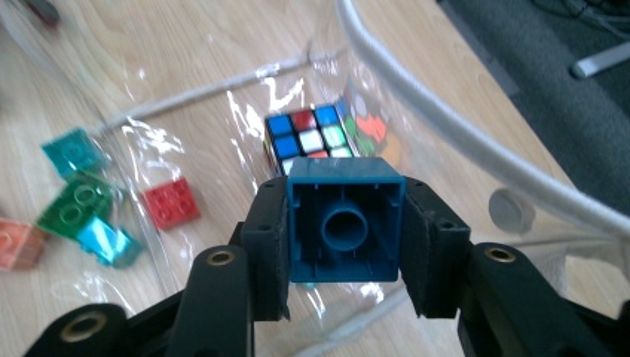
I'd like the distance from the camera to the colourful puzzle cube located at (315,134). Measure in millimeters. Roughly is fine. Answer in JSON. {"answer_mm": 241}
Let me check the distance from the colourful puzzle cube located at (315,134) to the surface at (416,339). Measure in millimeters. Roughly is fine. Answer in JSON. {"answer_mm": 184}
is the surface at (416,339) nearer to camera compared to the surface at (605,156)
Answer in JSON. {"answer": true}
